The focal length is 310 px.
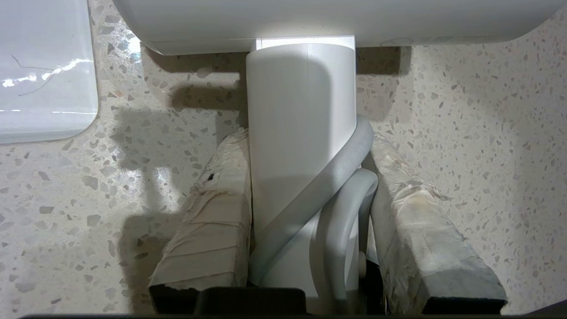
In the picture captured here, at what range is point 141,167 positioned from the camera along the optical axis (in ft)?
0.403

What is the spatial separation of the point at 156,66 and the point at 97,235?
0.070 m

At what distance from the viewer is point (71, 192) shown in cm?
11.5

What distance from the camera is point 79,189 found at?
0.116 metres

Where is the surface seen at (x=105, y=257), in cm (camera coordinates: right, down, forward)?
(-6.8, 3.8, 11.9)

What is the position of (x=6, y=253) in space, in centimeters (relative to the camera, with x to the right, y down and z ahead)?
(-9.8, 3.3, 10.9)

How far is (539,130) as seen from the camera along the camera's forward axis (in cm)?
19.9

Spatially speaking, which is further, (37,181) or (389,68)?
(389,68)

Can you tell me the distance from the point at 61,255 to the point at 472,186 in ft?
0.671

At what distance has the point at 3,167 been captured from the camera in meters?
0.109

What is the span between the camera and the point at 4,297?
4.29 inches

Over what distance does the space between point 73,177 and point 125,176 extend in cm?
1.8

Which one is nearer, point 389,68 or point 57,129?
point 57,129

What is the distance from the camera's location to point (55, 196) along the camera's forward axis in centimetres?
11.4

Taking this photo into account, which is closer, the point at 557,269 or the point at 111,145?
the point at 111,145

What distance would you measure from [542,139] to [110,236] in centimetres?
25.1

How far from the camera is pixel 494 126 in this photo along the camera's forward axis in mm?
186
